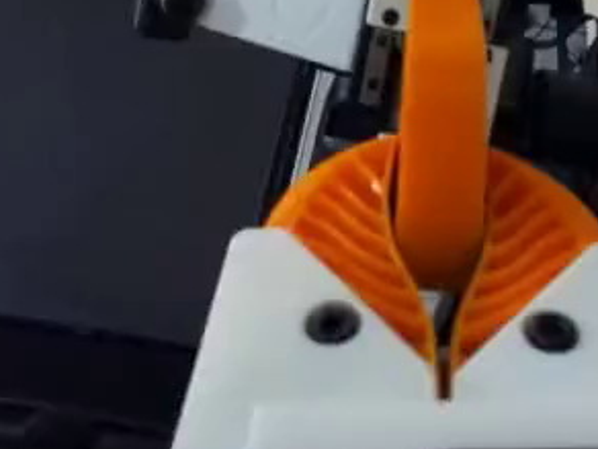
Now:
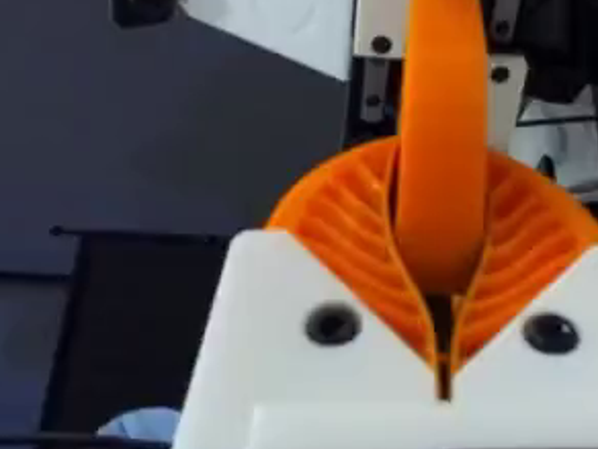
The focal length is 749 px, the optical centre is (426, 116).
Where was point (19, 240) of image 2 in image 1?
out of view
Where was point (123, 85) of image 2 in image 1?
[28, 163]
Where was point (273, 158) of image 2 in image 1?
[172, 258]
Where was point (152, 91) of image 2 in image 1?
[58, 173]
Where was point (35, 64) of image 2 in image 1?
out of view
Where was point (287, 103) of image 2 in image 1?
[196, 204]
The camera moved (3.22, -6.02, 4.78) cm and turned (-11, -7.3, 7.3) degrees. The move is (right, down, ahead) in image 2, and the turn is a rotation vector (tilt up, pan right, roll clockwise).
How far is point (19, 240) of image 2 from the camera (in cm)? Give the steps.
Match in image 1: out of view, so can't triangulate
Depth: about 177.1 cm
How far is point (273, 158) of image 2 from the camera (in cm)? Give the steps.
Match in image 1: (172, 258)
Lens distortion: small
Corrected for the turn = (172, 258) rotated by (11, 7.3, -7.3) degrees = (288, 134)
Shift in y = 134 - 158 = -24 px
Pixels from centre = 134 - 116 = 18 px
Depth = (focal length * move down - pixels from centre * move ahead) / shift = (749 * (-6.02) - 18 * 4.78) / (-24) = (-4508.98 - 86.04) / (-24) = -4595.02 / (-24) = 191.5 cm
